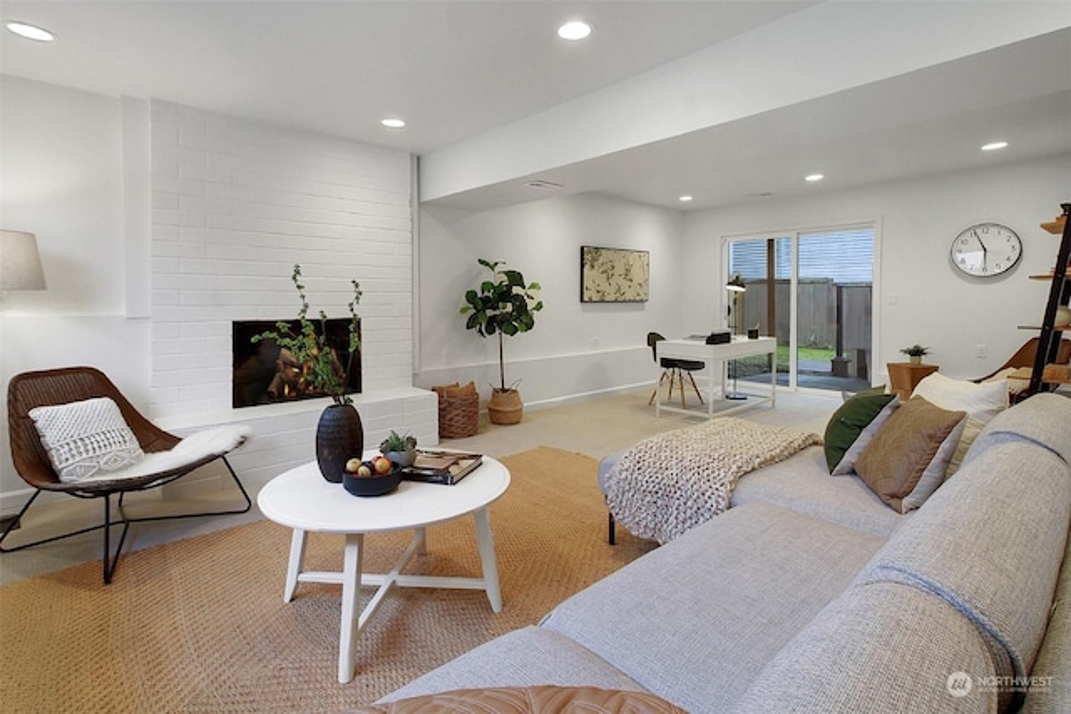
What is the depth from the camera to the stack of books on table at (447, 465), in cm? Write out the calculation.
Edge pixels: (402, 477), (483, 456)
Real span parallel to the image plane ≈ 33.5 cm
Apparent span = √((483 − 402)² + (477 − 456)²) = 84 px
Focal length ≈ 550 px
Depth = focal length × real span ÷ apparent span = 550 × 33.5 ÷ 84 = 219.3 cm
